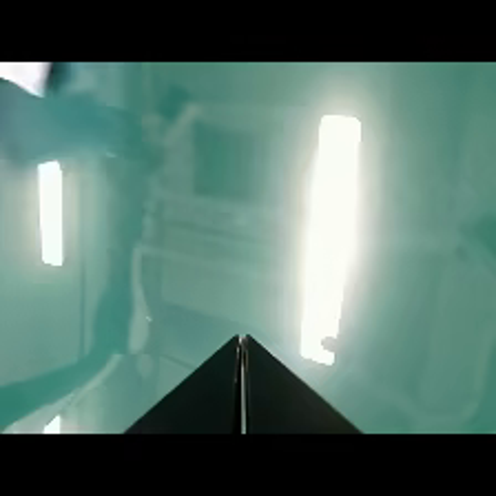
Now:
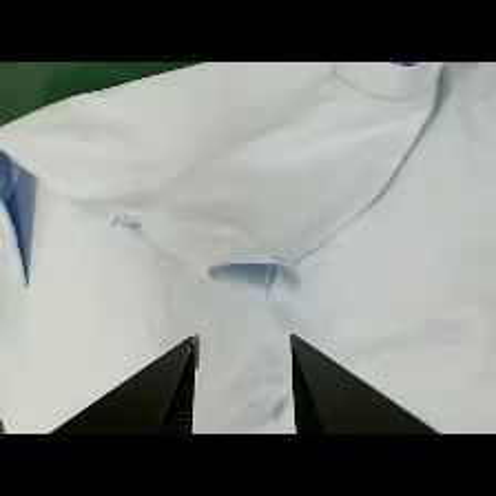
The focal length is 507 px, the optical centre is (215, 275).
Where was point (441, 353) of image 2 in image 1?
out of view
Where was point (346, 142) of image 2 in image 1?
out of view
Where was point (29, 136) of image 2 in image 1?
out of view
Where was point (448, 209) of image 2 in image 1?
out of view
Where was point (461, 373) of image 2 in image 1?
out of view
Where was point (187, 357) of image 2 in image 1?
on the gripper
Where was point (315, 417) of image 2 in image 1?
on the gripper
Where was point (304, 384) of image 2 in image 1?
on the gripper
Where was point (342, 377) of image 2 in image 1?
on the gripper
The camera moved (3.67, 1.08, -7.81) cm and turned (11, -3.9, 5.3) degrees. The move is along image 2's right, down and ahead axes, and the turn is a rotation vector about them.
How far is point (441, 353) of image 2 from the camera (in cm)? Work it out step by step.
In image 1: out of view, so can't triangulate
Depth by eye ≈ 34.2 cm
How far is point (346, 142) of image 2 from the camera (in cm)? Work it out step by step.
In image 1: out of view, so can't triangulate
Depth by eye ≈ 34.7 cm
